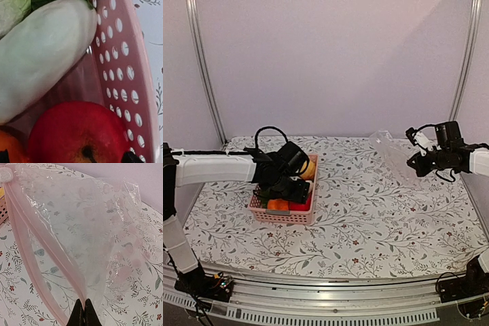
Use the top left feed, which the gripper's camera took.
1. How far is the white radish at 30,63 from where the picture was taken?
11.2 centimetres
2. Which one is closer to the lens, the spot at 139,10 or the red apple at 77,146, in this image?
the red apple at 77,146
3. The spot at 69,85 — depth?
16.9 centimetres
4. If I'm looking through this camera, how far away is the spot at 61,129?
10.6 centimetres
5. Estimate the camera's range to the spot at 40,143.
10.7 centimetres
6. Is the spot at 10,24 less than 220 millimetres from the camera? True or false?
true
